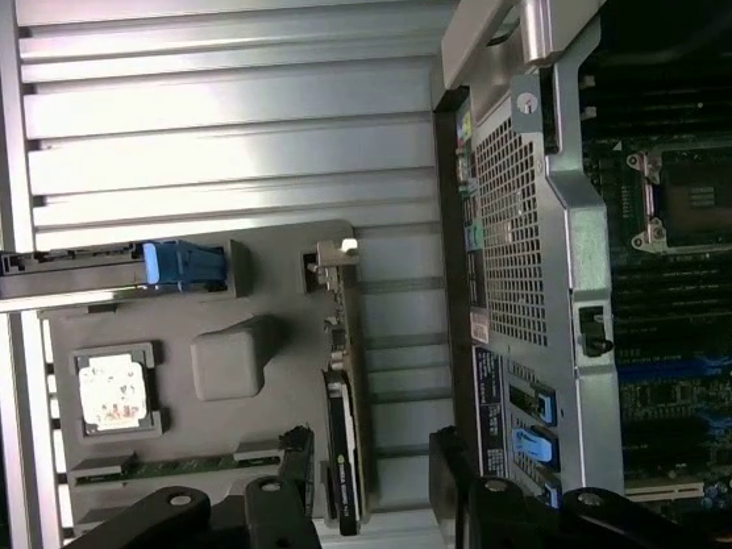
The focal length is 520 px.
From the look of it, the gpu @ (342, 425) is 11.3 inches from the camera.
The estimated depth of the memory stick @ (173, 464) from the camera is 13.6 inches.
The distance from the camera to point (636, 498) is 13.8 inches.
From the camera's viewpoint, the closer of point (548, 231) and point (163, 446) is point (548, 231).
From where the picture was taken, point (454, 298) is about 14.0 inches away.
Taking depth into account, the gpu @ (342, 425) and the memory stick @ (173, 464) are 5.5 inches apart.
For point (593, 324) versus point (496, 462), the deeper object is point (496, 462).
